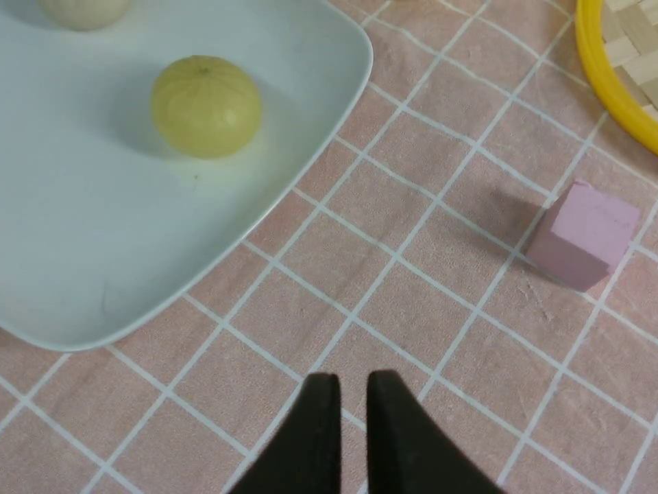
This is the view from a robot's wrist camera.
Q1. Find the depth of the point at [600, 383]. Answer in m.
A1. 0.30

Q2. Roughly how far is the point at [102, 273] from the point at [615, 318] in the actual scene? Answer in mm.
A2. 252

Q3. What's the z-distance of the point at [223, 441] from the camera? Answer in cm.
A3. 27

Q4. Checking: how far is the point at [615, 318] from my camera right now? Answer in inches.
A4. 12

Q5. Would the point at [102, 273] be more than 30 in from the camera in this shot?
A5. nope

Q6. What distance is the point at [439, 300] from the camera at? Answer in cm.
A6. 31

